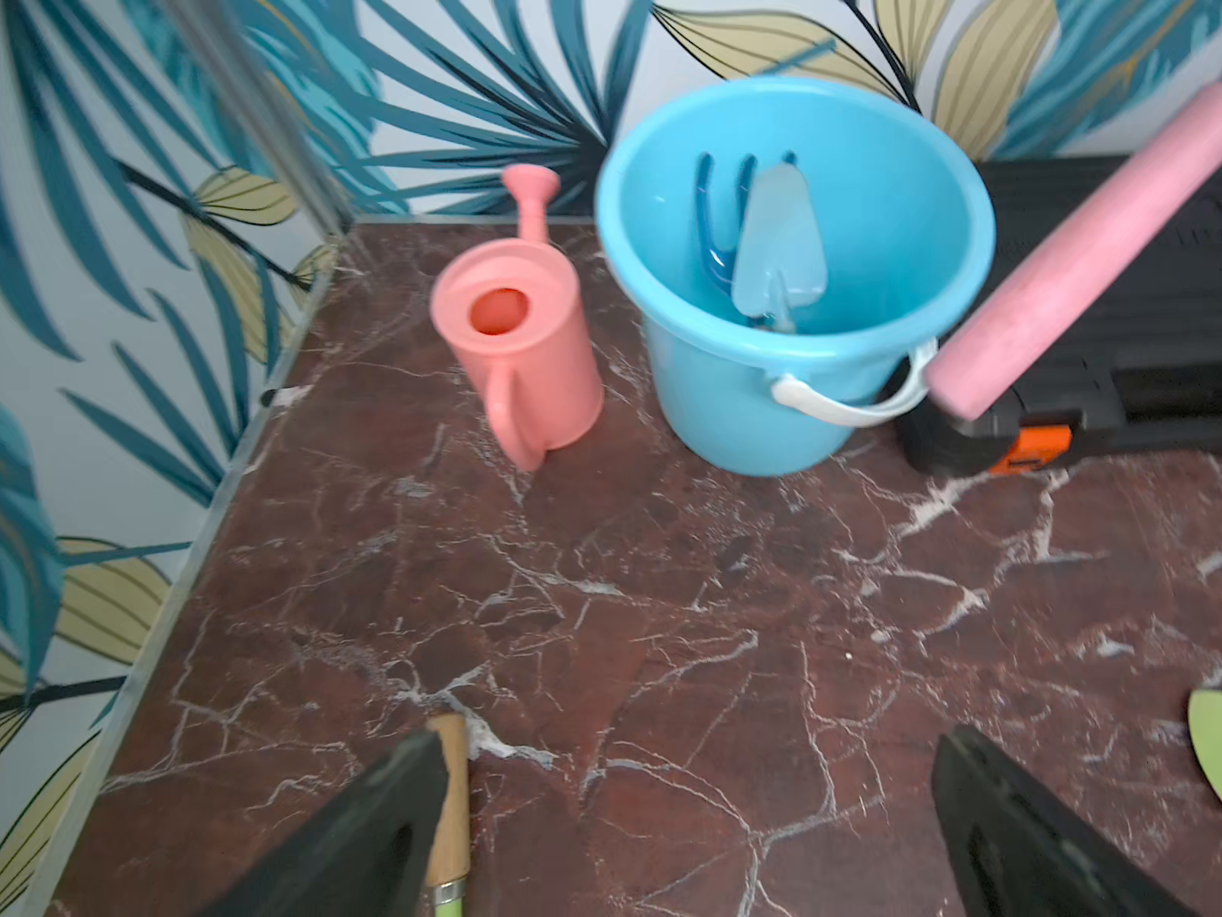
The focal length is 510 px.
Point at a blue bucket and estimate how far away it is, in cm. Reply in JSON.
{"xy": [900, 199], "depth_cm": 31.2}
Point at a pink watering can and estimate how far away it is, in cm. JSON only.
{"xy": [503, 297], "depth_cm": 32.1}
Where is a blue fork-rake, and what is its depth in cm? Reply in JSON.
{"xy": [717, 259], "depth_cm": 34.1}
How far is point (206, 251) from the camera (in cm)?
44.4
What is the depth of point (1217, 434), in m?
0.337
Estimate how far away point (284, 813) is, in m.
0.296
